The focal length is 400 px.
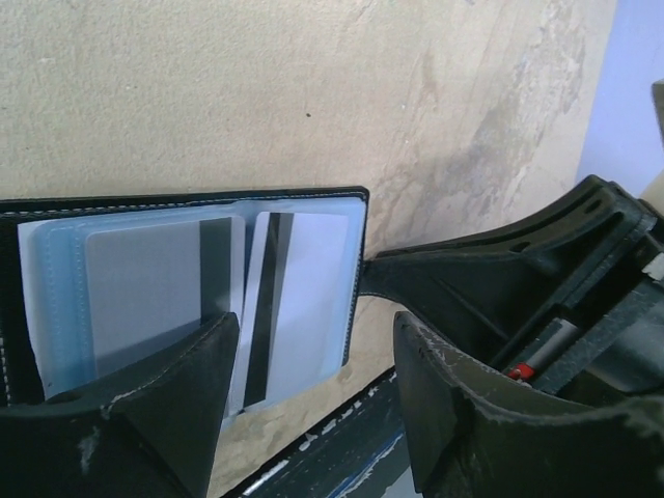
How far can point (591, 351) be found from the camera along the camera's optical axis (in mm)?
166

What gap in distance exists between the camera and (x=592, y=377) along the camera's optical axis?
0.18m

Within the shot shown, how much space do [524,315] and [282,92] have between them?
14.7cm

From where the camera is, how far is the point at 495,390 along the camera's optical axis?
7.7 cm

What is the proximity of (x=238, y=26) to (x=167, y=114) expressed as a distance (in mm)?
40

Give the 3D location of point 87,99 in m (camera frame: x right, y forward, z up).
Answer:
(-0.070, 0.111, 0.043)

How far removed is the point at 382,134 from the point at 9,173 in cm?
15.8

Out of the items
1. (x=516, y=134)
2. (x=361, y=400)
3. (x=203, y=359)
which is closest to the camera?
(x=203, y=359)

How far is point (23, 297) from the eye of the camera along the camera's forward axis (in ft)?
0.33

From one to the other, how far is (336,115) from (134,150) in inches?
3.59

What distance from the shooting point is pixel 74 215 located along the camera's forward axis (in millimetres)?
109

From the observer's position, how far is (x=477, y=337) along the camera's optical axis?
0.673ft

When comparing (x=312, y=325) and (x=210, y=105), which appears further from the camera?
(x=312, y=325)

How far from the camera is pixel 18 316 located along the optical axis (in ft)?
0.33

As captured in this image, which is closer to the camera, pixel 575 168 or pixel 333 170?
pixel 333 170

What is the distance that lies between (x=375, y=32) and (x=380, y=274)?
119mm

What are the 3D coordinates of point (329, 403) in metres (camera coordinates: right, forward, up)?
(-0.005, 0.246, -0.092)

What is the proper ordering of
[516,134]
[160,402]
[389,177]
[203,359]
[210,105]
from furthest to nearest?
[516,134] → [389,177] → [210,105] → [203,359] → [160,402]

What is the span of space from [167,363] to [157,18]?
0.327ft

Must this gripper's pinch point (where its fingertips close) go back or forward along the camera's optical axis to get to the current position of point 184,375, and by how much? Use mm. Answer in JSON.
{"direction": "back", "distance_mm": 56}

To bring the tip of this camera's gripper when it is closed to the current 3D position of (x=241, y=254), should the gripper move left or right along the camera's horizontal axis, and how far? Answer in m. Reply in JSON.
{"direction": "left", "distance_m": 0.028}

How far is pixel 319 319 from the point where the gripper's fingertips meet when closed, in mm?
49

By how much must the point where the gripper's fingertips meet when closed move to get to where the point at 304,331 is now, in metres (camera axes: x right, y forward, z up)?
(-0.007, 0.043, -0.012)

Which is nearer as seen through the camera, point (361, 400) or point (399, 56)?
point (399, 56)

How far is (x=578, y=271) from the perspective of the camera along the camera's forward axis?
166 mm

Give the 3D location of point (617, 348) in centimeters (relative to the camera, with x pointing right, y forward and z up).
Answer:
(12.0, 17.1, -4.1)

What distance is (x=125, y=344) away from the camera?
12.4 cm
